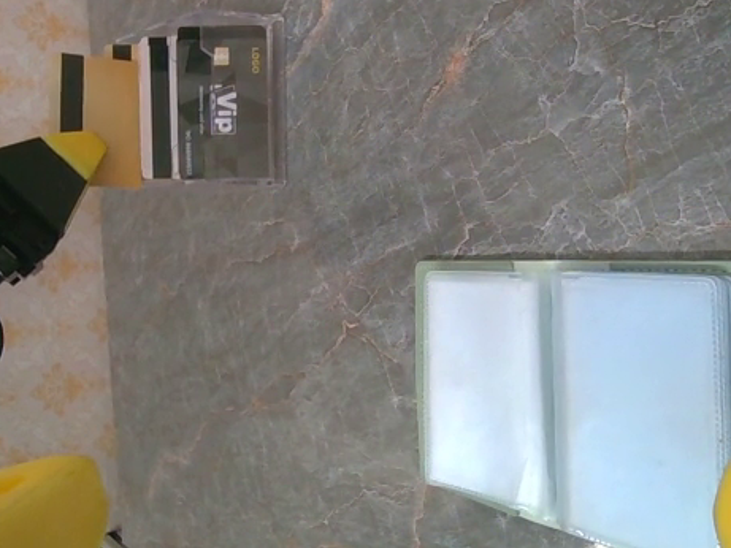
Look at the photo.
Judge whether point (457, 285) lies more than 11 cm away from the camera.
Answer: Yes.
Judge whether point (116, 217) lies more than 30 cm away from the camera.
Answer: Yes.
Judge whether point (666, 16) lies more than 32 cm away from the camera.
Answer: No.
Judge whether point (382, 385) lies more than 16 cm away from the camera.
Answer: Yes.
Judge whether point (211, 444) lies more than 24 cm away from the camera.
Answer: Yes.
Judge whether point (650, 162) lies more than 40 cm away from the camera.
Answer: No.
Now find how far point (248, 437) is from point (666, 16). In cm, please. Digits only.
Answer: 37.0
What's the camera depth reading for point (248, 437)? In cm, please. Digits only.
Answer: 44.7
